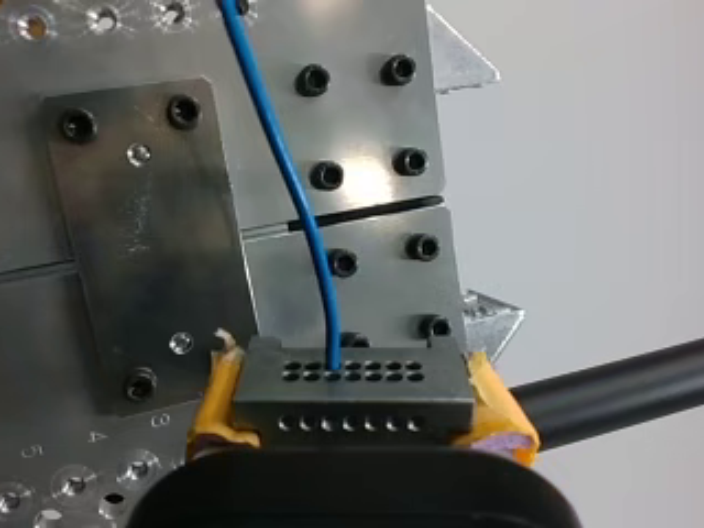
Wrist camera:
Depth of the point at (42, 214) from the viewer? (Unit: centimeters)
19.7
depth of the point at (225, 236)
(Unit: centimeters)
20.8
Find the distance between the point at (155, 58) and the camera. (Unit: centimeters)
20.1
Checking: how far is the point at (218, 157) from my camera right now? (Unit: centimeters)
20.4
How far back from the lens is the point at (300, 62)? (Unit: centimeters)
21.4
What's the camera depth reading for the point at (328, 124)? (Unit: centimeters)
21.8
